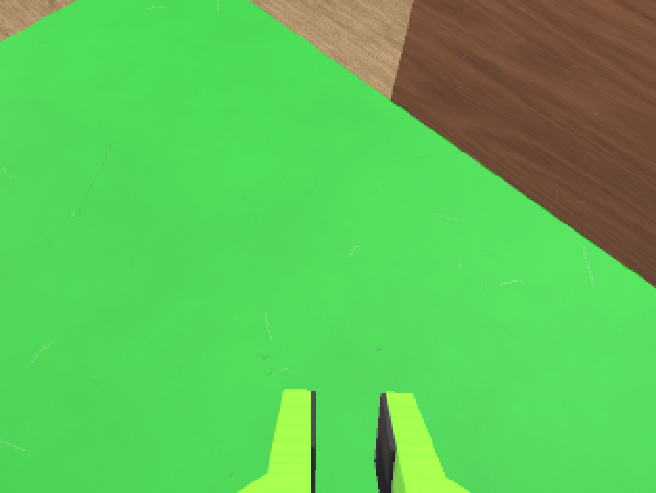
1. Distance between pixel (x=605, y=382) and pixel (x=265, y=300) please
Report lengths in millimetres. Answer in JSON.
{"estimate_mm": 130}
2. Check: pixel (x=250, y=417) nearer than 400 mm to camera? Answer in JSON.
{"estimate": true}
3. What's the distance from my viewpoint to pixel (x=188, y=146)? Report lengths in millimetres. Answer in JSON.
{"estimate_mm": 241}
